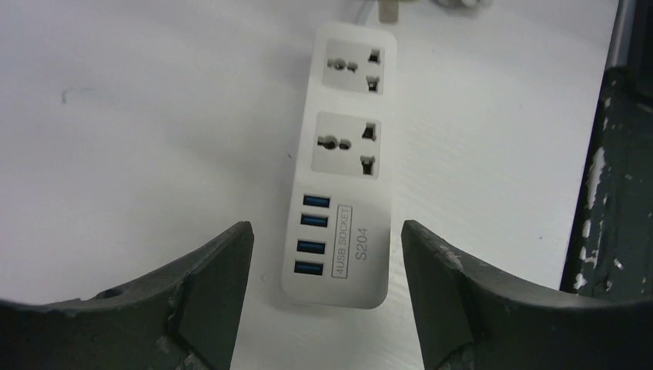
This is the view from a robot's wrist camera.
Which of the white power strip and the socket near (354, 62) is at the front, depth-wise?
white power strip
